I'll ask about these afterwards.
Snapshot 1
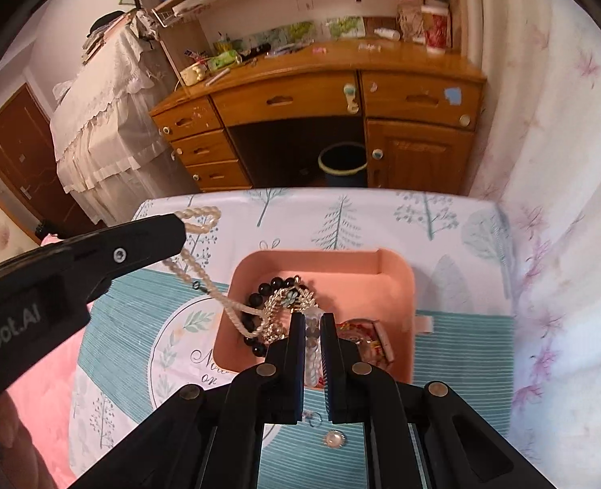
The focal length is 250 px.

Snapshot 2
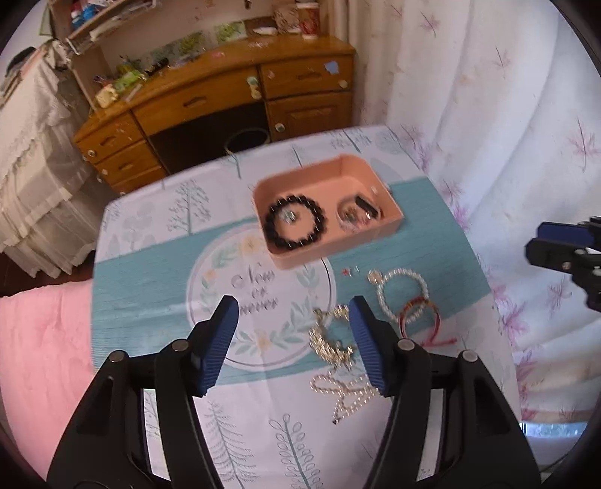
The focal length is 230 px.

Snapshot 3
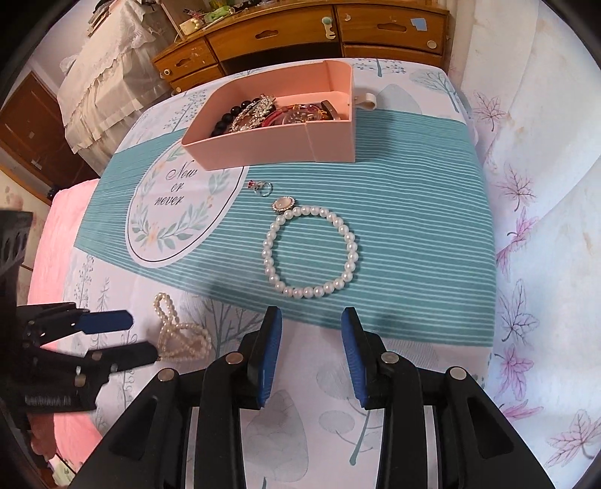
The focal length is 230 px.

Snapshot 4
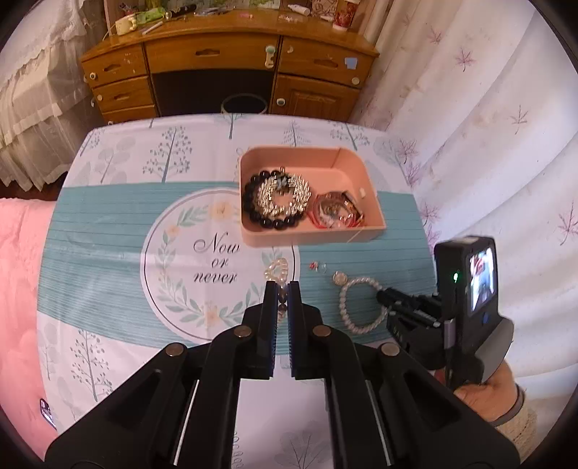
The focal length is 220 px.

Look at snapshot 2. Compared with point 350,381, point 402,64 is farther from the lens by 0.186 m.
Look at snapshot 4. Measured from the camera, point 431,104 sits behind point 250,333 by 0.325 m.
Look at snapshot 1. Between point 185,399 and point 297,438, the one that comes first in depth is point 185,399.
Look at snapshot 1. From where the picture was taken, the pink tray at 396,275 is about 0.236 m away.
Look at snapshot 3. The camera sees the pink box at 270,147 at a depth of 0.187 m.
